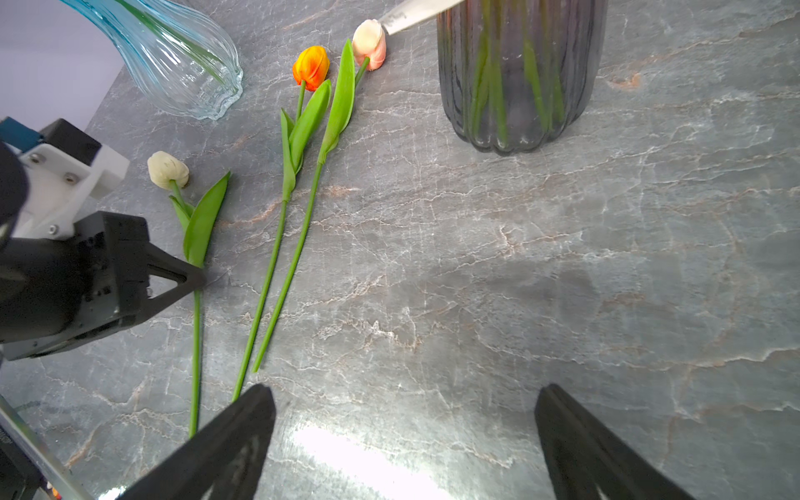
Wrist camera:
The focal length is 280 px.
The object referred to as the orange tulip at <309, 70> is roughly 4.3 centimetres long.
